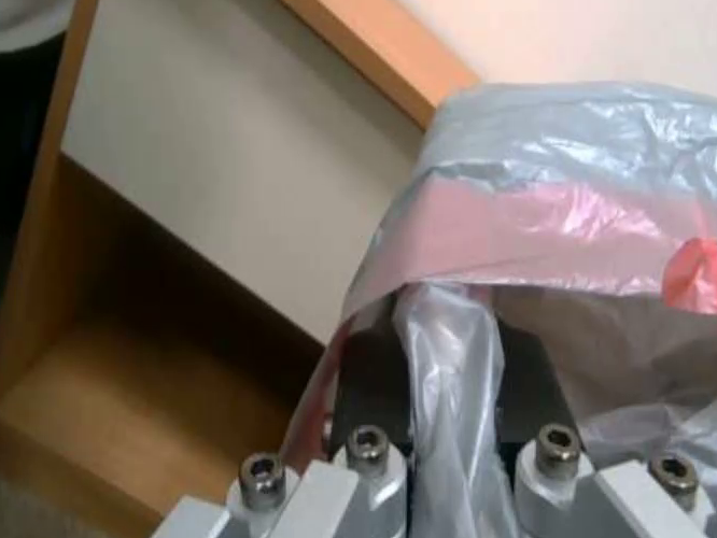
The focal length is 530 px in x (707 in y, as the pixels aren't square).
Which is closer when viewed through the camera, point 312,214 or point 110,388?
point 312,214

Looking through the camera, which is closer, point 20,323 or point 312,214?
point 312,214

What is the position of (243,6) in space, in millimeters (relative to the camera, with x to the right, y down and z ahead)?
(-68, -117, 325)

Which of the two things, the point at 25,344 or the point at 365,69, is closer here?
the point at 365,69

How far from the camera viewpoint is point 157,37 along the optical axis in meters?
0.34

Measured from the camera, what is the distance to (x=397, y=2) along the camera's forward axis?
1.985 ft

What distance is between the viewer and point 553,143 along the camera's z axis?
10.1 cm

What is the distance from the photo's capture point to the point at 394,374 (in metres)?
0.11

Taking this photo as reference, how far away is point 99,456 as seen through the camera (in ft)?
1.59

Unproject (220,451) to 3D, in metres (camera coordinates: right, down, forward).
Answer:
(-0.148, 0.147, 0.562)

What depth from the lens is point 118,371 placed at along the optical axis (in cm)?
55.2

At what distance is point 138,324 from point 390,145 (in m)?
0.39

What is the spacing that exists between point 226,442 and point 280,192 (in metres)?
0.29

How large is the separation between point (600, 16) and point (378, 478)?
2.135ft

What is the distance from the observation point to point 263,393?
0.65m

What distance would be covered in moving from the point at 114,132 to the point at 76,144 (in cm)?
2.9

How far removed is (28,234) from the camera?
39.7cm
